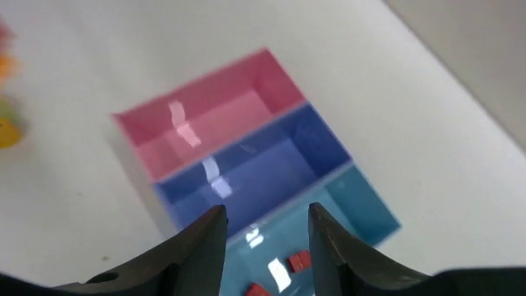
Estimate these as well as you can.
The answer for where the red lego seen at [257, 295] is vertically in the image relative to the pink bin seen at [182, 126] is down.
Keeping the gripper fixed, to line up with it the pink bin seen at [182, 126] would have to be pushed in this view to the right.
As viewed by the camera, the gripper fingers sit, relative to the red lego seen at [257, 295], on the right.
